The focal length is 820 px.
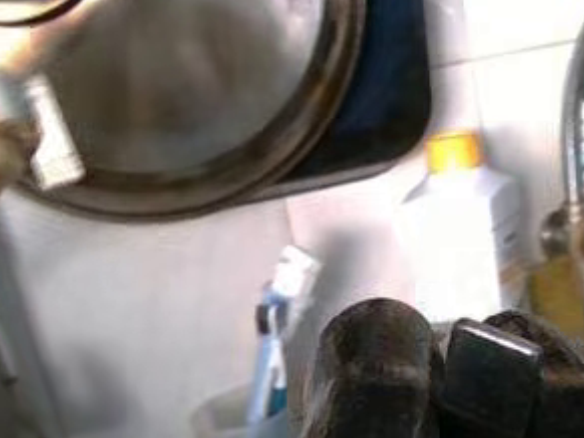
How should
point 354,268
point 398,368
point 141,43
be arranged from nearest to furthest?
point 398,368, point 141,43, point 354,268

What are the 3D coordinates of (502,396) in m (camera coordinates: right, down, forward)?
(0.021, 0.018, 0.079)

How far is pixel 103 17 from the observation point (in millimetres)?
468

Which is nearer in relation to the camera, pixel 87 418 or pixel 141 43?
pixel 141 43

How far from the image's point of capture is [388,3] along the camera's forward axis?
56.8 cm

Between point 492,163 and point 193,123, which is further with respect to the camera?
point 492,163

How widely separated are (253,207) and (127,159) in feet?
0.428

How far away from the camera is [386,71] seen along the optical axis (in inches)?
22.71

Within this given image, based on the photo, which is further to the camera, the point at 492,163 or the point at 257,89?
the point at 492,163

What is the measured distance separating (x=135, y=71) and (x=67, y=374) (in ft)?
0.667

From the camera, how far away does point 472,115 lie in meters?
0.681

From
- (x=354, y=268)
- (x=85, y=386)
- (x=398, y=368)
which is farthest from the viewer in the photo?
(x=354, y=268)

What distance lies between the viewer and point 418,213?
0.595 m

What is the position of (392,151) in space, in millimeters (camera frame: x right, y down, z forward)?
(75, -50, 599)

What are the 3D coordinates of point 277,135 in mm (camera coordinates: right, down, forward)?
(-8, -53, 524)

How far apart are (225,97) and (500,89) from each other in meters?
0.300

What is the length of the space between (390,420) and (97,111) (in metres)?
0.429

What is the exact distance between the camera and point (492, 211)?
1.854 feet

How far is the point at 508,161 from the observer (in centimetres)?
70.0

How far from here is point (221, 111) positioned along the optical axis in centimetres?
49.3

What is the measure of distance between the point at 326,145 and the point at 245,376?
178mm

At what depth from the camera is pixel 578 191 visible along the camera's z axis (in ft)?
2.280

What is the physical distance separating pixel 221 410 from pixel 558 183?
0.375 meters
